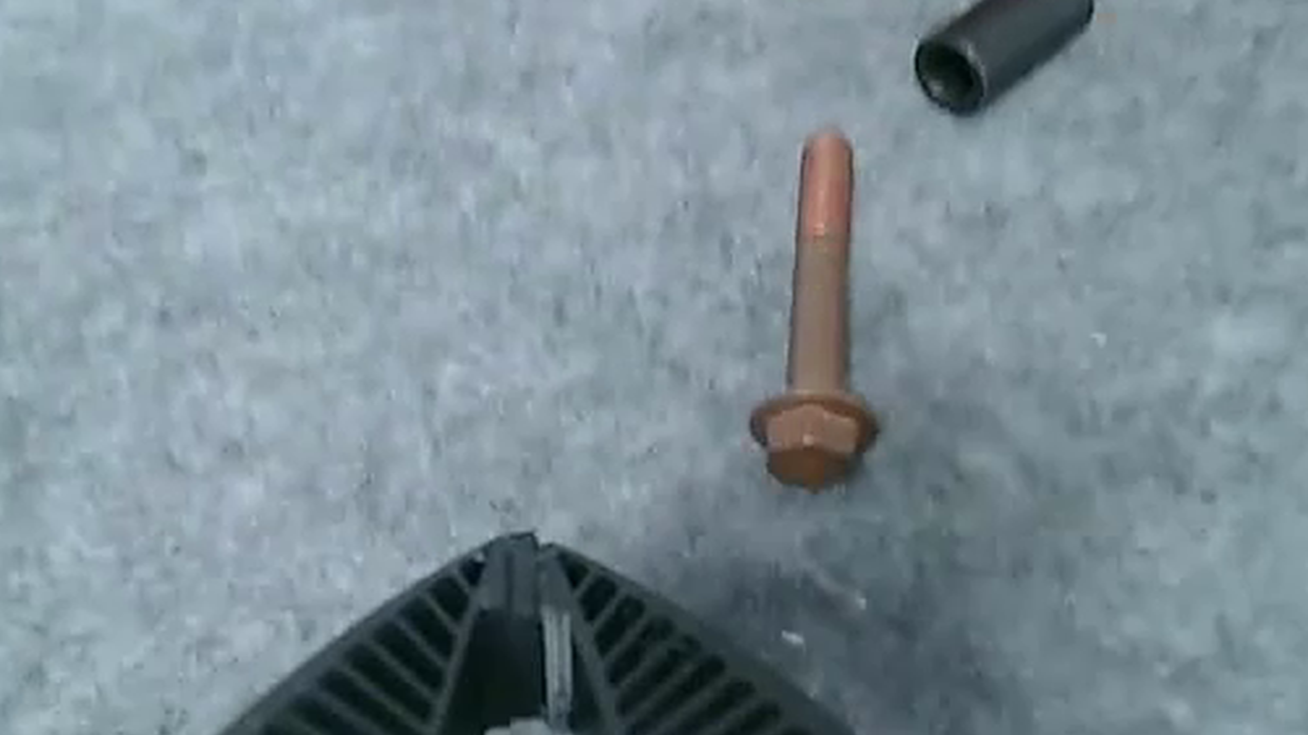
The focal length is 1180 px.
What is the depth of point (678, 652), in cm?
10.6
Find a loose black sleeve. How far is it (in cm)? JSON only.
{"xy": [1003, 35], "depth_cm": 22.9}
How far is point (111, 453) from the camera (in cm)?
20.8
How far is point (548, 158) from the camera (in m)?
0.239
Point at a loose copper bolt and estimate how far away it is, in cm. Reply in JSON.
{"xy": [817, 315], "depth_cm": 20.4}
